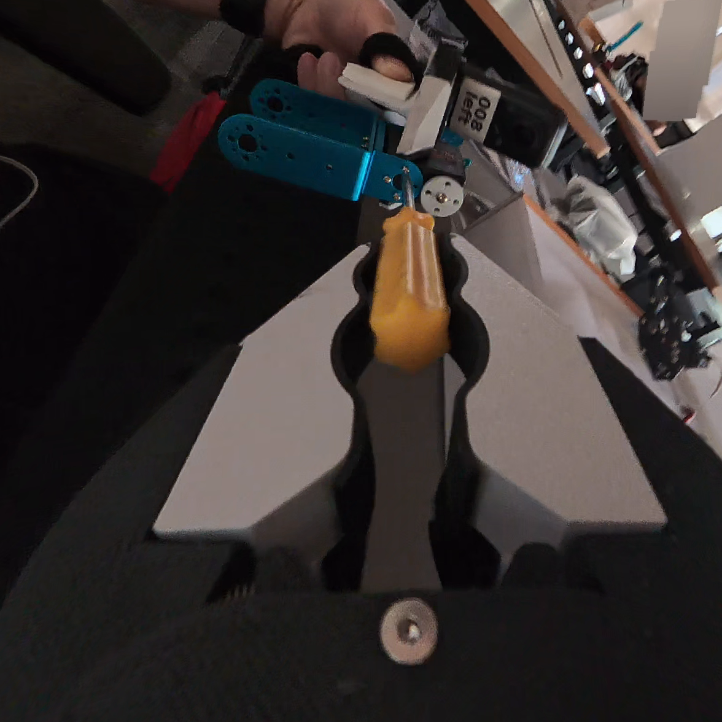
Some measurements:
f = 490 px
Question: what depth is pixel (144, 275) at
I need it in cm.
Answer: 20.8 centimetres

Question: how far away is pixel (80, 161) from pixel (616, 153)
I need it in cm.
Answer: 231.6 centimetres

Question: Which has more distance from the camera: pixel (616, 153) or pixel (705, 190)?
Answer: pixel (705, 190)

